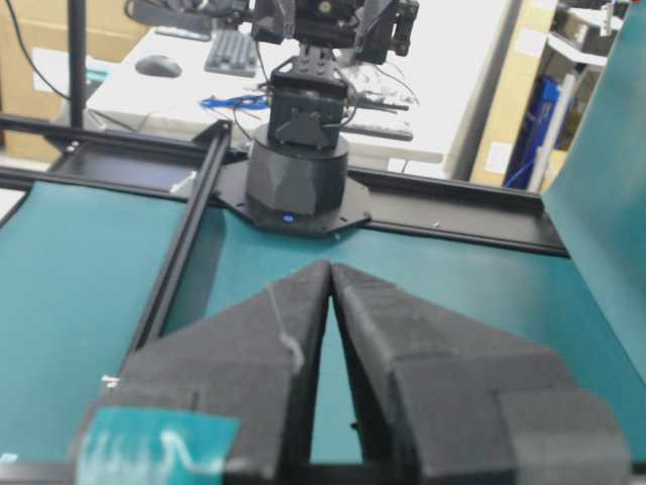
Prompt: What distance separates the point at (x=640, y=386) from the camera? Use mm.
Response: 649 millimeters

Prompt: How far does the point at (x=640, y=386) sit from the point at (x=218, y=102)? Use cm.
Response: 83.7 centimeters

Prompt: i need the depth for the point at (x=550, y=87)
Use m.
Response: 2.430 meters

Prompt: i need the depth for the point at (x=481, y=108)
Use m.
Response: 2.198 meters

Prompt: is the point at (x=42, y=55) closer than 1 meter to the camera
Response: no

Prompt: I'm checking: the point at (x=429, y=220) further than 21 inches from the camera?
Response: yes

